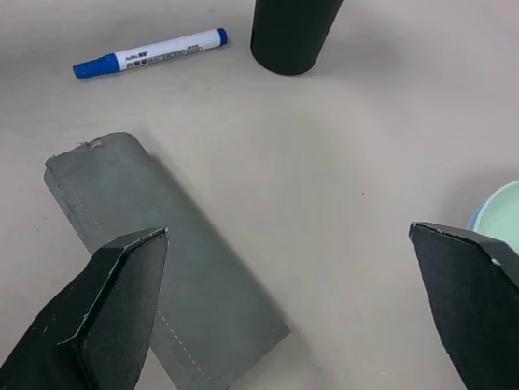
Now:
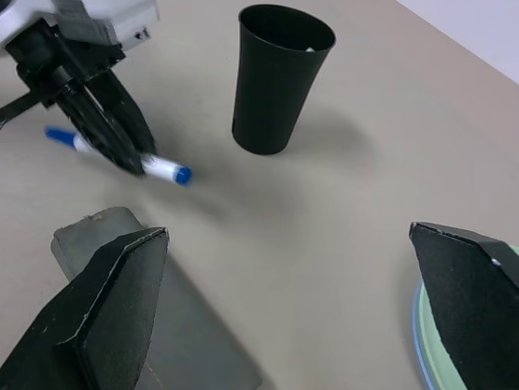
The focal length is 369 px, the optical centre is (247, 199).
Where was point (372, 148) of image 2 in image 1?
[413, 69]
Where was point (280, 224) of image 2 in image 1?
[305, 155]
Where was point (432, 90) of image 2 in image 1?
[486, 0]
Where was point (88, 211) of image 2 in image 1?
[87, 138]
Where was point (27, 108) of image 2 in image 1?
moved
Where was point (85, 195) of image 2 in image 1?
[83, 120]
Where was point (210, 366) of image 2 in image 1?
[225, 312]
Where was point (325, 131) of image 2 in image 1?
[358, 48]
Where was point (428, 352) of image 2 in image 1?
hidden
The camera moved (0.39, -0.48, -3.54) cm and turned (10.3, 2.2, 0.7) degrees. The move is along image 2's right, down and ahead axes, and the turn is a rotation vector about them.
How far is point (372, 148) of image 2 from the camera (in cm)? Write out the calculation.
Match in image 1: (413, 69)
Lens distortion: small
Corrected for the turn = (413, 69) rotated by (-10.3, -2.2, -0.7) degrees = (388, 139)
Shift in x = 388 − 372 = 16 px
Pixels from centre = 388 − 247 = 141 px
Depth = (focal length × move right − pixels from centre × move ahead) / shift = (369 × 0.39 − 141 × (-3.54)) / 16 = (143.91 − (-499.14)) / 16 = 643.05 / 16 = 40.2 cm
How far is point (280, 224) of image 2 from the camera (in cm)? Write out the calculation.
Match in image 1: (305, 155)
Lens distortion: small
Corrected for the turn = (305, 155) rotated by (-10.3, -2.2, -0.7) degrees = (290, 221)
Shift in x = 290 − 280 = 10 px
Pixels from centre = 290 − 247 = 43 px
Depth = (focal length × move right − pixels from centre × move ahead) / shift = (369 × 0.39 − 43 × (-3.54)) / 10 = (143.91 − (-152.22)) / 10 = 296.13 / 10 = 29.6 cm
